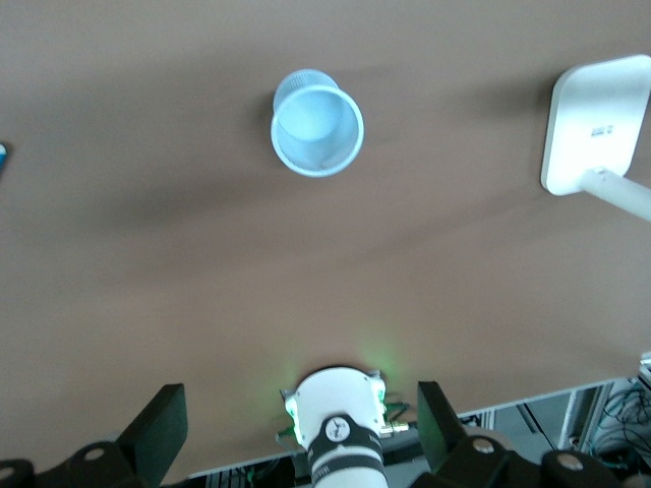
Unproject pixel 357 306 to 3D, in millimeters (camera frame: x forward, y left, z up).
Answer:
(634, -48, -98)

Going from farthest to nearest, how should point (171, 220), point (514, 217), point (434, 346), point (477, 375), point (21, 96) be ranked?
point (477, 375), point (434, 346), point (514, 217), point (171, 220), point (21, 96)

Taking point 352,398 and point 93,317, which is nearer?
point 93,317

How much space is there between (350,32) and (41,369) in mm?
677

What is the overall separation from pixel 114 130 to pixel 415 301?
1.603ft

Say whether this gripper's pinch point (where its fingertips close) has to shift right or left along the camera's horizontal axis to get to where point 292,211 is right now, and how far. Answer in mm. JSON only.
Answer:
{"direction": "left", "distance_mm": 37}

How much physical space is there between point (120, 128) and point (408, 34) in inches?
13.42

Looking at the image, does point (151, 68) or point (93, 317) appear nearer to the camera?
point (151, 68)

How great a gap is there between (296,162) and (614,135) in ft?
1.388

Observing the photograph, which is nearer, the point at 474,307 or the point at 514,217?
the point at 514,217

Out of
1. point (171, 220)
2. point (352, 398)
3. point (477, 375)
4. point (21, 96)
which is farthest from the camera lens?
point (477, 375)

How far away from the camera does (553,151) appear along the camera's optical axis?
51.4 centimetres

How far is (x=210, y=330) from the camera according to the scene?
2.047 feet

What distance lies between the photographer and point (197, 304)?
0.592m

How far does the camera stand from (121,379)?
0.657 metres

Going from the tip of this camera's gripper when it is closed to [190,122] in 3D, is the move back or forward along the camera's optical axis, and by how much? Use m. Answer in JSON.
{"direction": "forward", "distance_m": 0.289}

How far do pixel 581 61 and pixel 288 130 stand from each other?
1.188 feet

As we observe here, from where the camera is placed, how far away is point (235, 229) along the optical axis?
0.533 m

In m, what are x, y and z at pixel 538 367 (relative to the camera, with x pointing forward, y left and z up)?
(0.780, -0.421, -0.244)

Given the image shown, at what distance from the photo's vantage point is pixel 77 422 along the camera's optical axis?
701 mm

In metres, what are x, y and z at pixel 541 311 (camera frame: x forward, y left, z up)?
(0.694, -0.380, -0.117)

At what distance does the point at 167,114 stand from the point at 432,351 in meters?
0.573

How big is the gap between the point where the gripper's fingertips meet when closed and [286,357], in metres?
0.532

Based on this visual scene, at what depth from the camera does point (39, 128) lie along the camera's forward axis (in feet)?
1.428

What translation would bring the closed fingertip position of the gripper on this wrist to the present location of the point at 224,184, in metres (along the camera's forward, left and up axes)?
(0.334, 0.120, 0.137)

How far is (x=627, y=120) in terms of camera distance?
0.499 m

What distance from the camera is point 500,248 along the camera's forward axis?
1.991 feet
